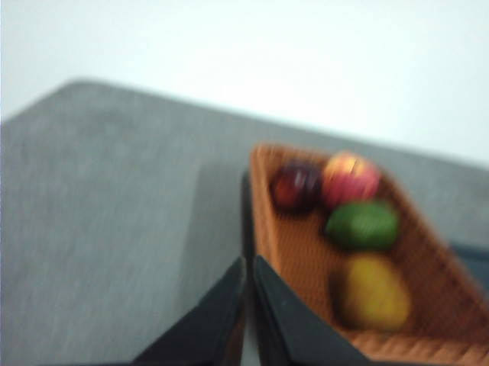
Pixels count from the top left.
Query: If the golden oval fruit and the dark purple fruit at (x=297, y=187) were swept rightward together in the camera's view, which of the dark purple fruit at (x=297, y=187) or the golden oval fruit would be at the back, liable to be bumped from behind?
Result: the dark purple fruit
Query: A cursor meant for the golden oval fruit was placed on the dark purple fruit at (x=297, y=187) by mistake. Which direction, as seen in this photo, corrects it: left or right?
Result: right
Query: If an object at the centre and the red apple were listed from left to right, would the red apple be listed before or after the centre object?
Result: after
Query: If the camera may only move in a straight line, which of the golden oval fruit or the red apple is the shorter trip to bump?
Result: the golden oval fruit
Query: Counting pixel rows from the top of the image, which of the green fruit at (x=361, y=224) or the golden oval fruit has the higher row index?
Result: the golden oval fruit
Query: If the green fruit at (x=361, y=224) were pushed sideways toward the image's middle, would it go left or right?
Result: left
